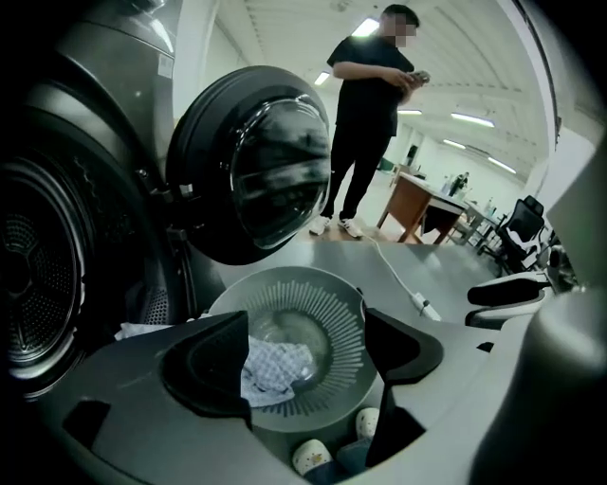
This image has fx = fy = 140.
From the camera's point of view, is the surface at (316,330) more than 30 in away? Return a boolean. False
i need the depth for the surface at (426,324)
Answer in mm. Roughly 527 mm.
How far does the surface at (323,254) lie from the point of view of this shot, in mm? Roughly 815 mm.
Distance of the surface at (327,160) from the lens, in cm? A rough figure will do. Roughly 38 cm.
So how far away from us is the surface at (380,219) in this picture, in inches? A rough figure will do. Roughly 52 in.
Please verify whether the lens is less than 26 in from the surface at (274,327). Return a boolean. True
